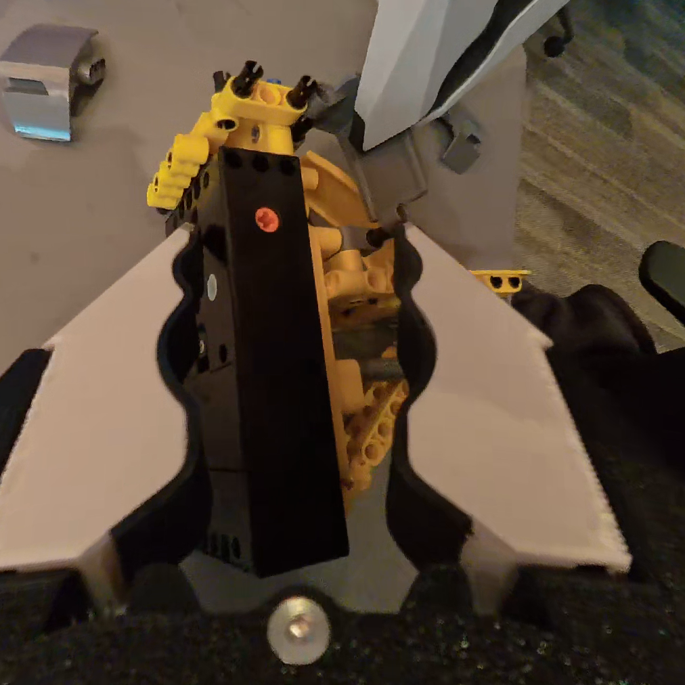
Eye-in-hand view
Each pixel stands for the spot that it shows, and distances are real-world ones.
Measure how far pixel (494, 182) and pixel (285, 2) are from each other.
approx. 151 millimeters
Pixel (432, 15) closer than pixel (259, 258)? Write 1 for yes and 0 for no.
1
Estimate the distance that separates pixel (259, 258) and pixel (383, 29).
approx. 62 millimeters
Please report the distance between the lens and pixel (383, 29).
approx. 119 millimeters
Taking depth into account, what's the distance between pixel (432, 15) and pixel (510, 316)?
approx. 64 millimeters
Is it pixel (510, 316) or pixel (285, 2) that's closer to the camera?
pixel (510, 316)
Could you estimate how far pixel (269, 60) is from the camera?
approx. 251 millimeters
